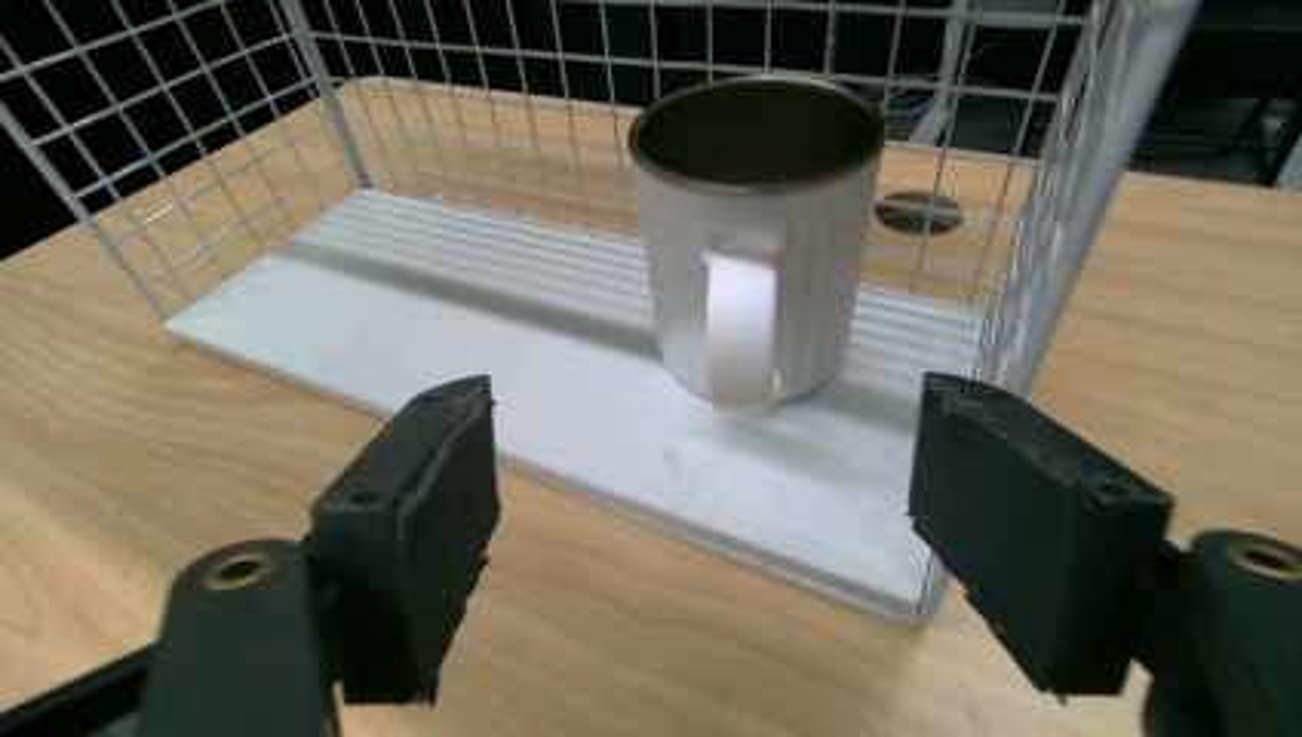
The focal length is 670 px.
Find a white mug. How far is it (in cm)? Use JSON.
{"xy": [756, 145], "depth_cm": 26.7}
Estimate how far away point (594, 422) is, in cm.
27.6
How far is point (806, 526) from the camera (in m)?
0.232
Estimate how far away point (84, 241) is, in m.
0.458
